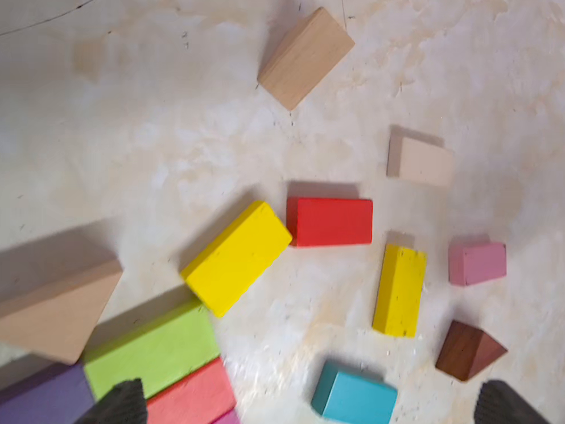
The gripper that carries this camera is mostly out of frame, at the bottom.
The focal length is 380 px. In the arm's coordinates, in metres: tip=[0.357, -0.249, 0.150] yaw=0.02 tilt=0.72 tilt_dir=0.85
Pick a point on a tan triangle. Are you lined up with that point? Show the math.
Tan triangle: at (45, 320)
Where the gripper would land if lowered straight down: (179, 296)
Offset right in the image ≈ -0.060 m
Offset up in the image ≈ 0.003 m
Image right, in the arm's axes = (cos(yaw), sin(yaw)) = (cos(0.02), sin(0.02)) = (1.000, 0.020)
Image up, in the arm's axes = (-sin(yaw), cos(yaw)) = (-0.020, 1.000)
Move = offset right × image right + offset up × image up = -0.060 × (1.000, 0.020) + 0.003 × (-0.020, 1.000) = (-0.060, 0.002) m
Target = tip + move = (0.357, -0.249) + (-0.060, 0.002) = (0.297, -0.247) m
Length of the move = √((-0.060)² + 0.002²) = 0.060 m
Lined up (within 0.02 m)? 0.060 ≥ 0.02, so no
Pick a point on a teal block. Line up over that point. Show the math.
Teal block: at (356, 400)
Where the gripper would land if lowered straight down: (179, 296)
Offset right in the image ≈ 0.114 m
Offset up in the image ≈ -0.076 m
Image right, in the arm's axes = (cos(yaw), sin(yaw)) = (cos(0.02), sin(0.02)) = (1.000, 0.020)
Image up, in the arm's axes = (-sin(yaw), cos(yaw)) = (-0.020, 1.000)
Move = offset right × image right + offset up × image up = 0.114 × (1.000, 0.020) + (-0.076) × (-0.020, 1.000) = (0.116, -0.074) m
Target = tip + move = (0.357, -0.249) + (0.116, -0.074) = (0.473, -0.323) m
Length of the move = √(0.116² + (-0.074)²) = 0.138 m
Lined up before the move (within 0.02 m)? 0.138 ≥ 0.02, so no
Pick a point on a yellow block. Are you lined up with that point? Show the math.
Yellow block: at (231, 263)
Where the gripper would land if lowered straight down: (179, 296)
Offset right in the image ≈ 0.024 m
Offset up in the image ≈ 0.017 m
Image right, in the arm's axes = (cos(yaw), sin(yaw)) = (cos(0.02), sin(0.02)) = (1.000, 0.020)
Image up, in the arm's axes = (-sin(yaw), cos(yaw)) = (-0.020, 1.000)
Move = offset right × image right + offset up × image up = 0.024 × (1.000, 0.020) + 0.017 × (-0.020, 1.000) = (0.024, 0.017) m
Target = tip + move = (0.357, -0.249) + (0.024, 0.017) = (0.381, -0.232) m
Length of the move = √(0.024² + 0.017²) = 0.029 m
Lined up (within 0.02 m)? 0.029 ≥ 0.02, so no
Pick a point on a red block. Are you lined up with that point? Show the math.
Red block: at (322, 221)
Where the gripper would land if lowered straight down: (179, 296)
Offset right in the image ≈ 0.086 m
Offset up in the image ≈ 0.037 m
Image right, in the arm's axes = (cos(yaw), sin(yaw)) = (cos(0.02), sin(0.02)) = (1.000, 0.020)
Image up, in the arm's axes = (-sin(yaw), cos(yaw)) = (-0.020, 1.000)
Move = offset right × image right + offset up × image up = 0.086 × (1.000, 0.020) + 0.037 × (-0.020, 1.000) = (0.085, 0.039) m
Target = tip + move = (0.357, -0.249) + (0.085, 0.039) = (0.442, -0.210) m
Length of the move = √(0.085² + 0.039²) = 0.094 m
Lined up (within 0.02 m)? 0.094 ≥ 0.02, so no
